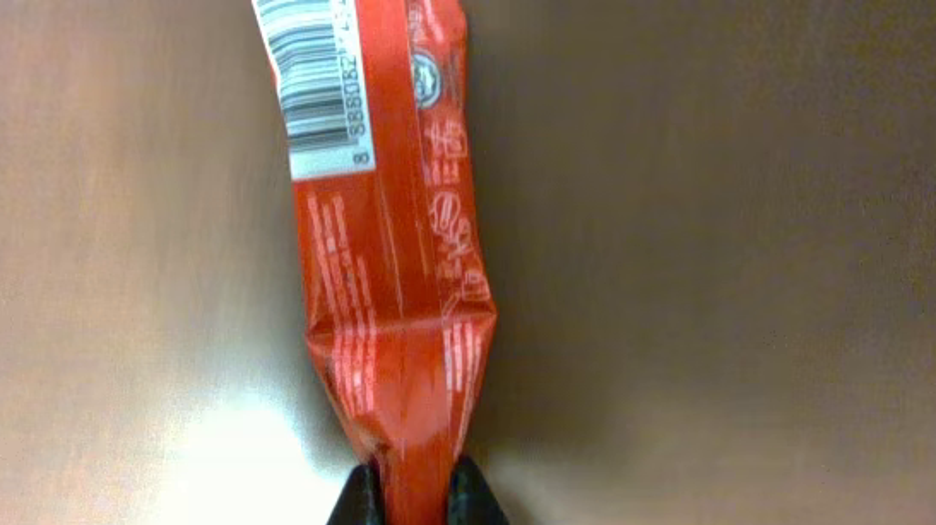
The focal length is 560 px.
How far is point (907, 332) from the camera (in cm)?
10.1
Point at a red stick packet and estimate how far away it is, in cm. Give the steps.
Pixel: (367, 53)
Endpoints: (306, 314), (488, 285)
Size in pixels = √((488 - 306)² + (314 - 285)²) = 184 px
Physical size ≈ 2.8 cm
Distance = focal length · physical size / size in pixels = 560 · 2.8 / 184 = 8.5 cm
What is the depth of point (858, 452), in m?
0.105
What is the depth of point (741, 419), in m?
0.106
